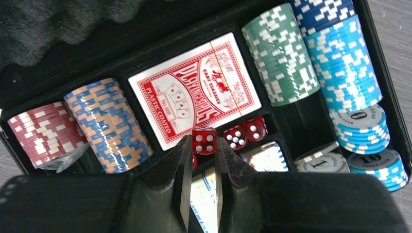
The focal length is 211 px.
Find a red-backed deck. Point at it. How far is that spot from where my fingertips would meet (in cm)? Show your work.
Where the fingertips would meet: at (201, 143), depth ≈ 14.9 cm
Red-backed deck: at (194, 89), depth ≈ 16.9 cm
Ahead = object depth - fingertip depth = 16.9 - 14.9 = 2.0 cm
Right of the fingertips ≈ -0.6 cm
Down from the fingertips ≈ -4.0 cm
Total distance = √(ahead² + right² + down²) = √(2.0² + (-0.6)² + (-4.0)²) = 4.5 cm
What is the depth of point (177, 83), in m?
0.167
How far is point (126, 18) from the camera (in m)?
0.140
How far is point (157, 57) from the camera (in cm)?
16.3
